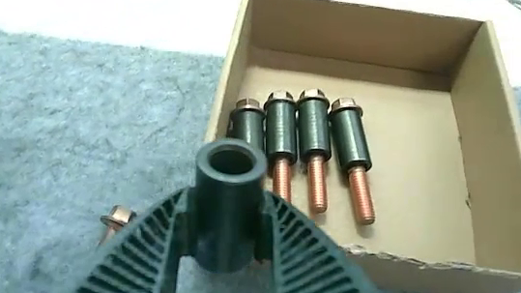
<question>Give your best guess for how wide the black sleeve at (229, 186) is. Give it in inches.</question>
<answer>0.7 inches</answer>
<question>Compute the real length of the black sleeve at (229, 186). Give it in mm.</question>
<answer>37 millimetres</answer>
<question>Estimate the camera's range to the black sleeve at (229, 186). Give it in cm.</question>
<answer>10.4 centimetres</answer>
